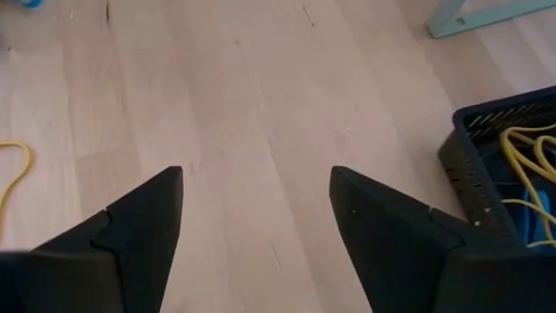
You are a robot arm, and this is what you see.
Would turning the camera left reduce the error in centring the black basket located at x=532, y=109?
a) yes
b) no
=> b
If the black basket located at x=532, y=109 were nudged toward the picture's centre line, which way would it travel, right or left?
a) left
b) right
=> a
